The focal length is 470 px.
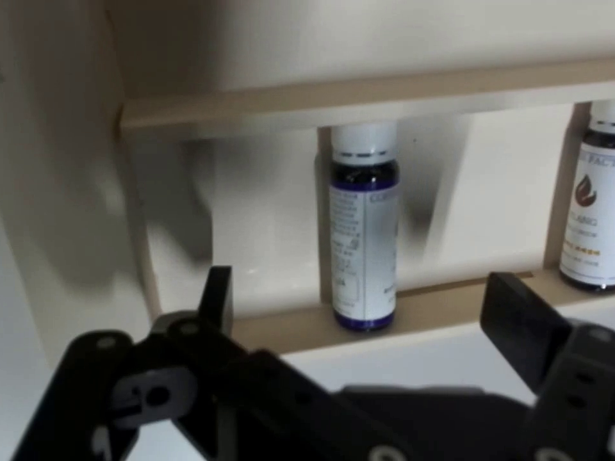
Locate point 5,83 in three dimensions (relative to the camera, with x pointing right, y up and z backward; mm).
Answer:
(-76, 37, -113)

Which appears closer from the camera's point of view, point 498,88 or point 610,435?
point 610,435

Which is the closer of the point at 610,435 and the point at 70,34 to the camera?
the point at 610,435

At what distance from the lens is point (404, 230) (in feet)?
0.62

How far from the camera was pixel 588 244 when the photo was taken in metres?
0.20

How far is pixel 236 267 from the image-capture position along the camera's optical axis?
0.18 meters

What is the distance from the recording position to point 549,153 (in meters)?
0.19

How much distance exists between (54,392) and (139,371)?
2.1 cm

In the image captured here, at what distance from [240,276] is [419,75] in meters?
0.10

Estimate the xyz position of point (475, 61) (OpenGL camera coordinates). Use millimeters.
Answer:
(58, 59, -170)

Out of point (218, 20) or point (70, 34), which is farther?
point (218, 20)

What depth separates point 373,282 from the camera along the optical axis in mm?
171

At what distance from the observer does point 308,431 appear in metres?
0.08

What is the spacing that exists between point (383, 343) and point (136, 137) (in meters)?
0.12

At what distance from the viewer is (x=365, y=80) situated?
6.32 inches

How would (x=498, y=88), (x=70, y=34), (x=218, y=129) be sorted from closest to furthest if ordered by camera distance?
(x=70, y=34) < (x=218, y=129) < (x=498, y=88)

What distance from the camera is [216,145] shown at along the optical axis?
155 mm

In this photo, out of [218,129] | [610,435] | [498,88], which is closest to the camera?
[610,435]

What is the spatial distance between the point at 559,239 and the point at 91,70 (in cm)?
19.3

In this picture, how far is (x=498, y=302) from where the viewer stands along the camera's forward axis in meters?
0.16

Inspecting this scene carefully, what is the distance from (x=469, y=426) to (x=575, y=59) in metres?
0.15

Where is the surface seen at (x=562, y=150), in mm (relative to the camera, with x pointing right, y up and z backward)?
(99, 31, -193)

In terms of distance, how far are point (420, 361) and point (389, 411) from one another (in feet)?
0.45
